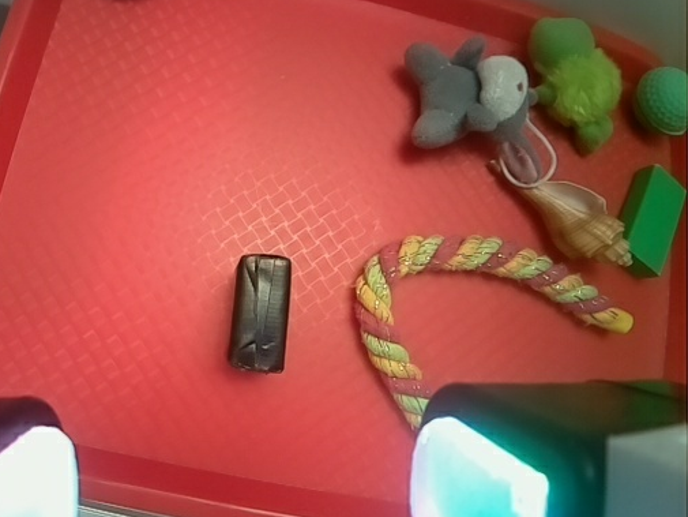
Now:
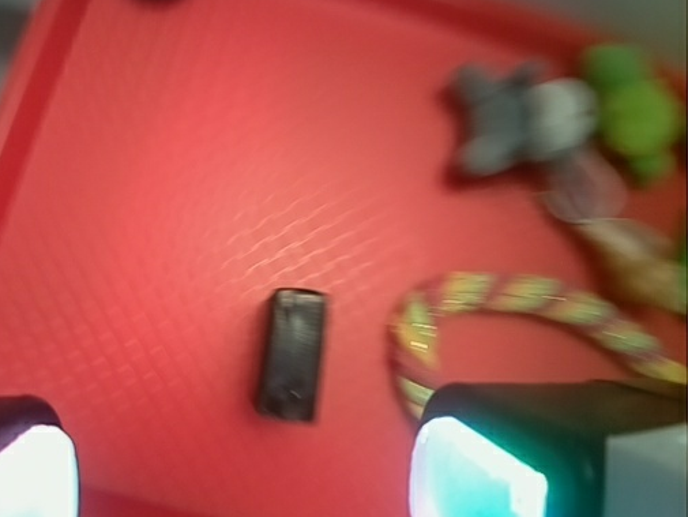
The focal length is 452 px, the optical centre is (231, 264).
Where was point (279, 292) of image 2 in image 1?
[247, 258]
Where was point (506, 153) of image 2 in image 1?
[457, 125]
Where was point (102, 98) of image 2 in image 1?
[78, 88]
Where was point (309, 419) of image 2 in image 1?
[280, 372]
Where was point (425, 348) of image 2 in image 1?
[384, 306]
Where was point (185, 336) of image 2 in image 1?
[167, 306]
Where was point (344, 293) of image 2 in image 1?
[310, 261]
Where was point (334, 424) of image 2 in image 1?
[307, 380]
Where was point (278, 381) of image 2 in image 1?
[250, 339]
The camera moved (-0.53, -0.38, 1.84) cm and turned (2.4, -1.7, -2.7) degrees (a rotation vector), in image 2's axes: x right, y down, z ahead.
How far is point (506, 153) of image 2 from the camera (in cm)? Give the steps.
Same point in image 1: (457, 125)
Lens distortion: too large to triangulate
Depth by eye ≈ 20.3 cm
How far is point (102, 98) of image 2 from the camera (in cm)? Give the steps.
Same point in image 1: (78, 88)
Lens distortion: small
Corrected for the turn = (78, 88) rotated by (-2.4, 1.7, 2.7) degrees = (103, 104)
Disparity in y = 104 − 98 = 6 px, too small to triangulate
Depth by eye ≈ 22.2 cm
